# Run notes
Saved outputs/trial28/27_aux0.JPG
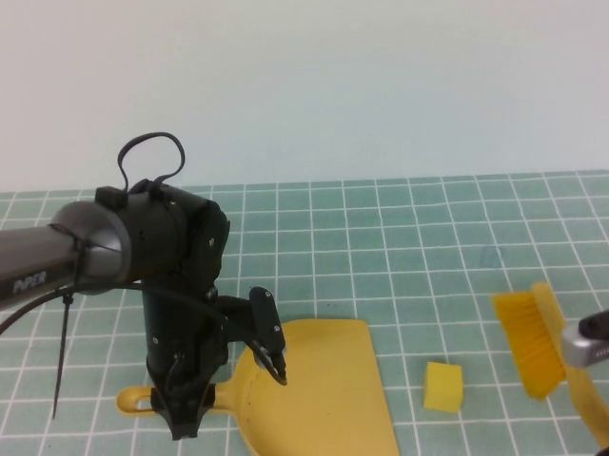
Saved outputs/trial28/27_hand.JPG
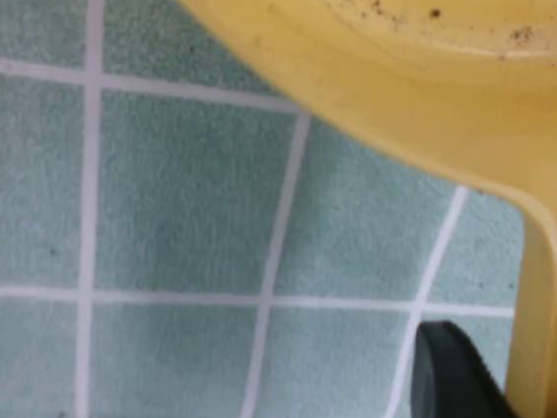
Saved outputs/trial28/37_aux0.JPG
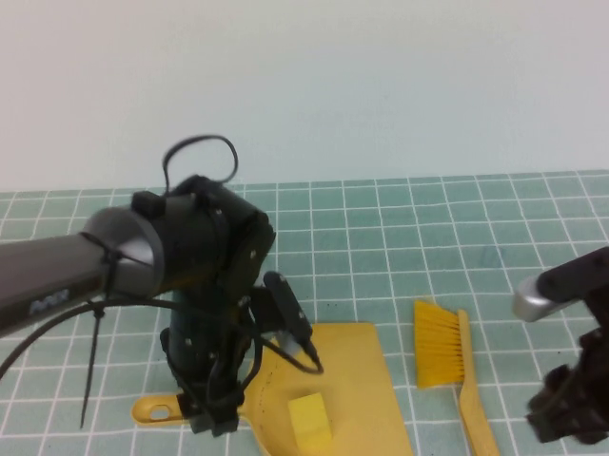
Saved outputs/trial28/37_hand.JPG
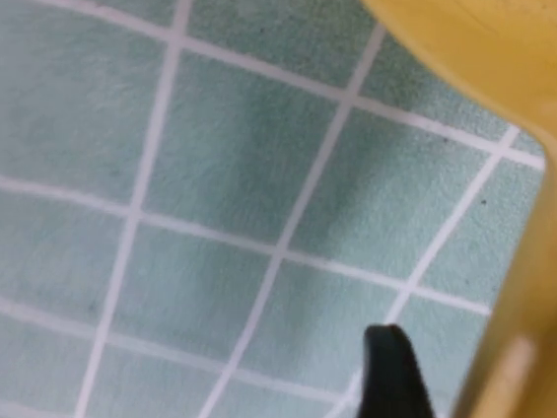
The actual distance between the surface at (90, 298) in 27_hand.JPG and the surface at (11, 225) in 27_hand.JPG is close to 2.3cm.
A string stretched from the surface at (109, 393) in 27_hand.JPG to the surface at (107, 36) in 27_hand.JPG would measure 8.4cm.
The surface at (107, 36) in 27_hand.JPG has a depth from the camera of 10.4cm.
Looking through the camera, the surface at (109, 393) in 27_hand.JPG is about 14.3cm away.
